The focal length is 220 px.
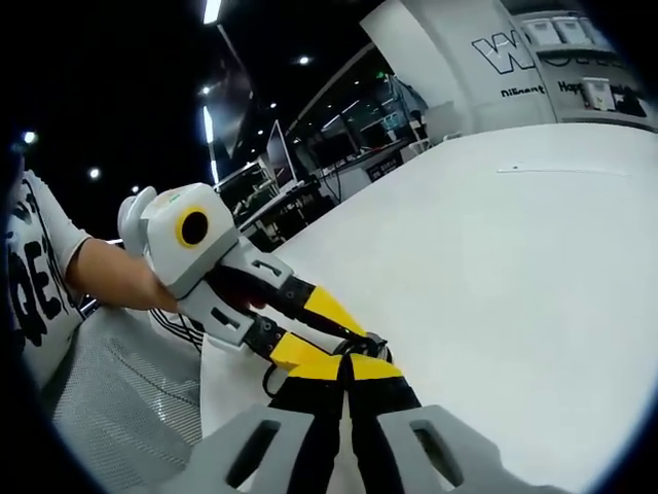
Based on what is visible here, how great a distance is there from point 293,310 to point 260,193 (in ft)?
12.087

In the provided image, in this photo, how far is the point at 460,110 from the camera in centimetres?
153.3

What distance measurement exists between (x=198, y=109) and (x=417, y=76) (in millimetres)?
2796

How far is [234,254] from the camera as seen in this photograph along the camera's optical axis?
0.168 metres

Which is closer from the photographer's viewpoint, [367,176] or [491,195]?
[491,195]

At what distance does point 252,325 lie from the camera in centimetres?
13.2

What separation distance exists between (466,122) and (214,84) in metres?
2.104

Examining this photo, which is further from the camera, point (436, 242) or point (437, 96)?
point (437, 96)

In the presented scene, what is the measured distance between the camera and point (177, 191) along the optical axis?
0.122 metres

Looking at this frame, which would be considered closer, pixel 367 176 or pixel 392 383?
pixel 392 383

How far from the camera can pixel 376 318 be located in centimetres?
18.2

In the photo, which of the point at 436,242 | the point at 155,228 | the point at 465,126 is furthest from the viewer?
the point at 465,126

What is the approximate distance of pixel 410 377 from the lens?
4.62 inches

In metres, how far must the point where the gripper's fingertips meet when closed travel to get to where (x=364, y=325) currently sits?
0.060

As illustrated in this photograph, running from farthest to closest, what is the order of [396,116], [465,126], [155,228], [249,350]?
1. [396,116]
2. [465,126]
3. [249,350]
4. [155,228]

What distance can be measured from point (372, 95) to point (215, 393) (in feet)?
12.840

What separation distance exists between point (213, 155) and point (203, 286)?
14.021 ft

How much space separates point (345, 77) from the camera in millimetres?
2831

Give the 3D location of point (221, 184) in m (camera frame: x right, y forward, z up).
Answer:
(-2.518, 4.072, 1.469)

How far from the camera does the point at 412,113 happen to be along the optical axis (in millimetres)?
1768

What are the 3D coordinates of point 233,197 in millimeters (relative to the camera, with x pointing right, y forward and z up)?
(-1909, 3586, 1019)

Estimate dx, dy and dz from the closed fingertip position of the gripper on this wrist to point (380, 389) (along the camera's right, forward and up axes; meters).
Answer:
(0.013, -0.054, 0.009)

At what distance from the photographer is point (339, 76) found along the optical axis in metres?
2.855

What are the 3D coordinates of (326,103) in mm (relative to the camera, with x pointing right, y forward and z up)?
(-217, 3419, 2819)

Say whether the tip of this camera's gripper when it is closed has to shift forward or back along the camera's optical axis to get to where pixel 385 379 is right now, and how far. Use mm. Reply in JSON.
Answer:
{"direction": "back", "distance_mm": 46}

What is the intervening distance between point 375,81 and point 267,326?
381.6cm

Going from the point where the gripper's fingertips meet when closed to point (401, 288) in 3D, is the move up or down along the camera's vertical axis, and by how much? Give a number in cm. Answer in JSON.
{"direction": "up", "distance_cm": 2.7}
